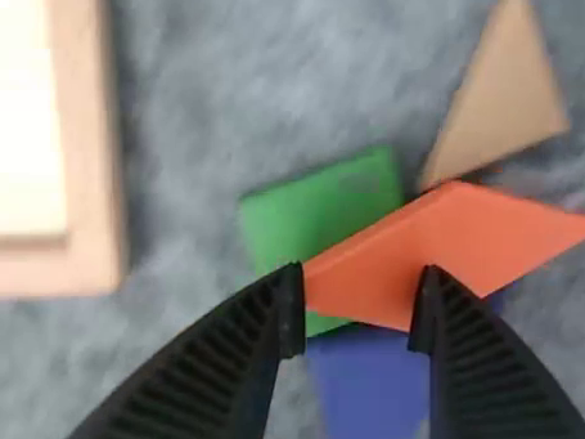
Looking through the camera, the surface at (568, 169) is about 13.0 centimeters away.
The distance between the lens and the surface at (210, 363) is 9.7 centimeters.
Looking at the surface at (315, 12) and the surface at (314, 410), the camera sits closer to the surface at (315, 12).
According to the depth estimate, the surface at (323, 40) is 12.3 centimeters from the camera.
